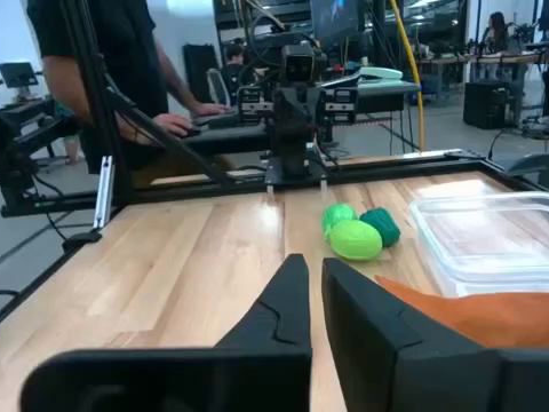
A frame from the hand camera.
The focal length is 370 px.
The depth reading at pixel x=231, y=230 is 60.4 centimeters.
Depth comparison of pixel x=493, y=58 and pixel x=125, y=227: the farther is pixel x=493, y=58.
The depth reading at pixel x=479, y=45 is 452.4 centimeters.
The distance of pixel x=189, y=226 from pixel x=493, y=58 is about 480.6 centimeters.
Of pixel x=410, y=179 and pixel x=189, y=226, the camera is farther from pixel x=410, y=179.
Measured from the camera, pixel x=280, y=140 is 74.5 centimeters away.
